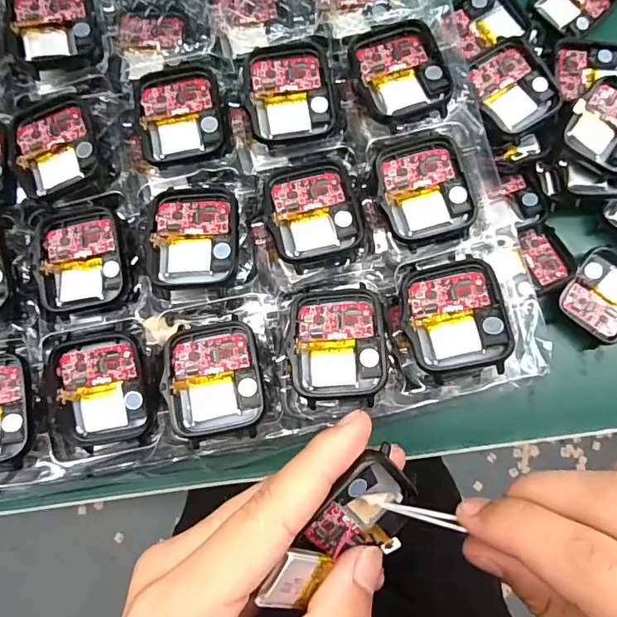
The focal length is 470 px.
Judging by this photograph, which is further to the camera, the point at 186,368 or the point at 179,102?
the point at 179,102

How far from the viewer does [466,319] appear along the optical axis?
0.19 m

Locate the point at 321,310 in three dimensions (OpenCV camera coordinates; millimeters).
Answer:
(5, 1, 193)

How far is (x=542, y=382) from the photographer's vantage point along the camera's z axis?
0.792 ft

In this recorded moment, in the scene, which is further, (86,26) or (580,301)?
(580,301)

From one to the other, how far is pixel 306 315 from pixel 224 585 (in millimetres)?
100

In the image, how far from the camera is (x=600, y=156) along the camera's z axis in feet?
0.76

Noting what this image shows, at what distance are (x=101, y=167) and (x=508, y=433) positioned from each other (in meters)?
0.23

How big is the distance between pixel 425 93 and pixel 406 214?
2.07 inches

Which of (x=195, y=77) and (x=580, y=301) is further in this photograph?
(x=580, y=301)

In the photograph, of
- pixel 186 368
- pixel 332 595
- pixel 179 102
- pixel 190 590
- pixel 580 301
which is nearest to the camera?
pixel 190 590

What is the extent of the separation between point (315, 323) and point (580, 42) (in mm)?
209

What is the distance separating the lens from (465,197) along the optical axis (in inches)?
7.83

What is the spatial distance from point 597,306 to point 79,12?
0.29 metres

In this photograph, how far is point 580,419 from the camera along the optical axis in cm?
24.0

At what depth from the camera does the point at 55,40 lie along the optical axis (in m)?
0.22

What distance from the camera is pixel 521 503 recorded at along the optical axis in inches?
5.77

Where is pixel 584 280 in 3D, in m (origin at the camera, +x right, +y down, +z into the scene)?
(0.139, -0.014, 0.240)

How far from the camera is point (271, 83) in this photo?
8.22 inches

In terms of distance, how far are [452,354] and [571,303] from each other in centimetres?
9.6

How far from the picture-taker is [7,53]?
213 millimetres

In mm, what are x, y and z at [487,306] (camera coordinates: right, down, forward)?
(70, -1, 185)

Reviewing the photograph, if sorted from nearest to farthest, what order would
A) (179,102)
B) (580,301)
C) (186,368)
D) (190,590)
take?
(190,590) → (186,368) → (179,102) → (580,301)
